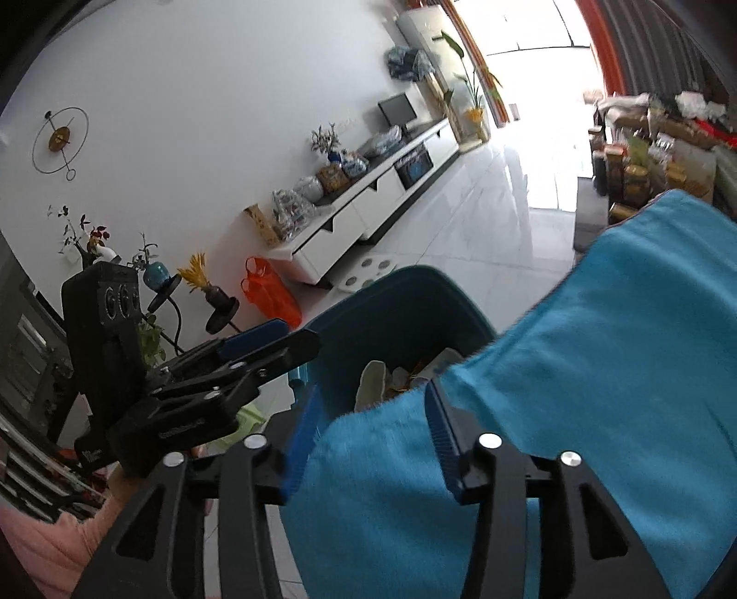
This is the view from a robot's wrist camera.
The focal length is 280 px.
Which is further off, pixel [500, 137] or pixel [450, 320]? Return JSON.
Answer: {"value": "pixel [500, 137]"}
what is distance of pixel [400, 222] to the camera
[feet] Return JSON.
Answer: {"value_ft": 6.0}
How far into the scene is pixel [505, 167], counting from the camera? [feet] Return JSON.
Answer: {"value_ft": 5.9}
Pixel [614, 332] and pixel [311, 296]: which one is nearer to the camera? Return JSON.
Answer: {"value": "pixel [614, 332]"}
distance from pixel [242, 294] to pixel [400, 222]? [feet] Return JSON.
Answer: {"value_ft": 3.6}
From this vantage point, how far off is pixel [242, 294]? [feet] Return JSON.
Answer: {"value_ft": 5.0}
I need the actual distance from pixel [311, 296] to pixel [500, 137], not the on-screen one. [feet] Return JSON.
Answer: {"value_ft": 8.2}
